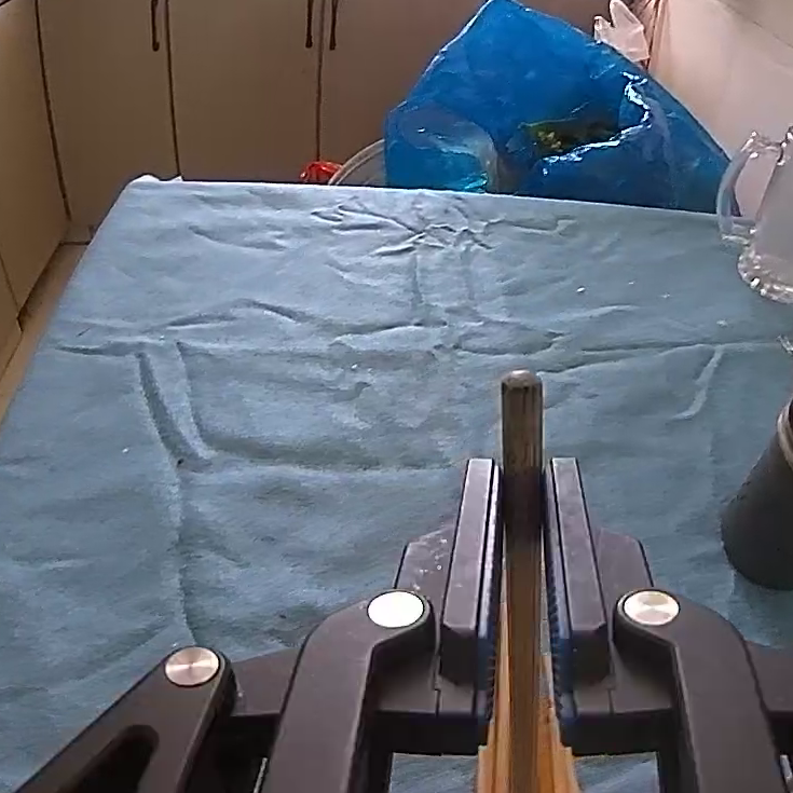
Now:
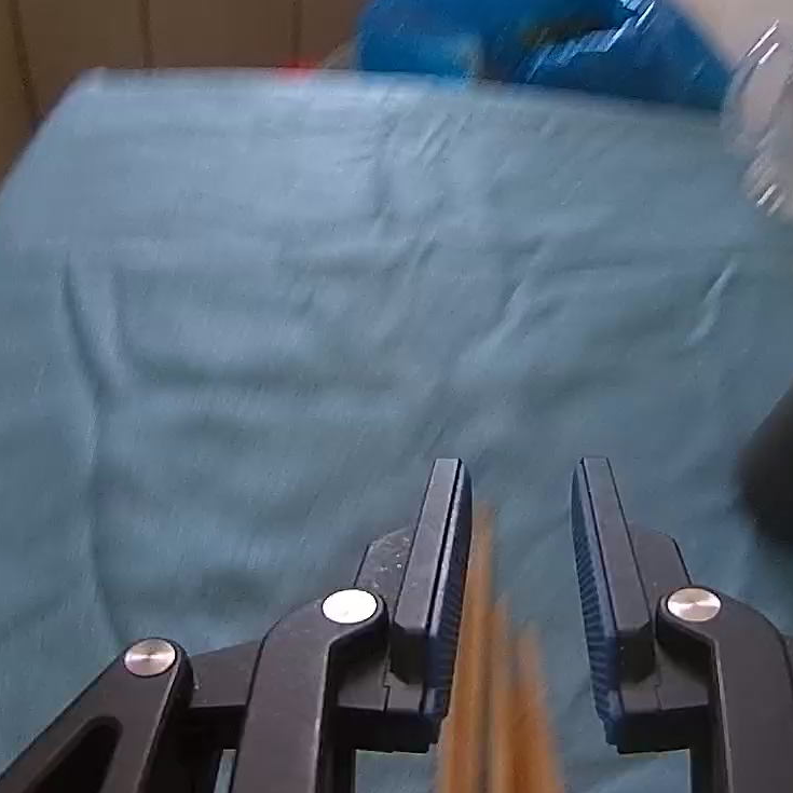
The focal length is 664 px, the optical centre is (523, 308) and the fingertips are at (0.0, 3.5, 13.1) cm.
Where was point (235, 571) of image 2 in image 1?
[308, 608]
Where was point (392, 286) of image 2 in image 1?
[431, 371]
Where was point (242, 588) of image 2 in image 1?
[313, 622]
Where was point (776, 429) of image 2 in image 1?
[756, 484]
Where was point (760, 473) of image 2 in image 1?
[743, 522]
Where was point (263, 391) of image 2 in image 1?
[323, 464]
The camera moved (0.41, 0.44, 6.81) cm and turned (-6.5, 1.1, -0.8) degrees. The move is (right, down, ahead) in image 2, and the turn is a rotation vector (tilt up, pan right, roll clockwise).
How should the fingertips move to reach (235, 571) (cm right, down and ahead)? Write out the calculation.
Same point in image 1: (308, 608)
Lens distortion: too large to triangulate
Estimated depth ≈ 24.2 cm
Right of the camera ≈ -12.0 cm
Down from the camera ≈ 10.9 cm
Offset = (right, down, depth) − fingertips = (-12.0, 10.9, 24.2) − (0.0, 3.5, 13.1) = (-12.0, 7.4, 11.1) cm
Between the fingers? no
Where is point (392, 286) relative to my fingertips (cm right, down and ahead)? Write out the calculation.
Same point in image 1: (431, 371)
Lens distortion: small
Corrected for the turn = (431, 371) rotated by (6.5, -1.1, 0.8) degrees = (418, 294)
Parallax in x = 418 − 392 = 26 px
Pixels from centre = 418 − 523 = -105 px
Depth = (focal length × move right − pixels from centre × move ahead) ÷ parallax = (664 × 0.41 − (-105) × 6.81) ÷ 26 = (272.24 − (-715.05)) ÷ 26 = 987.29 ÷ 26 = 38.0 cm
Right of the camera = (x − centre x) × depth ÷ focal length = (392 − 523) × 38.0 ÷ 664 = -7.5 cm
Down from the camera = (y − centre y) × depth ÷ focal length = (286 − 308) × 38.0 ÷ 664 = -1.3 cm
Offset = (right, down, depth) − fingertips = (-7.5, -1.3, 38.0) − (0.0, 3.5, 13.1) = (-7.5, -4.8, 24.9) cm
Between the fingers? no
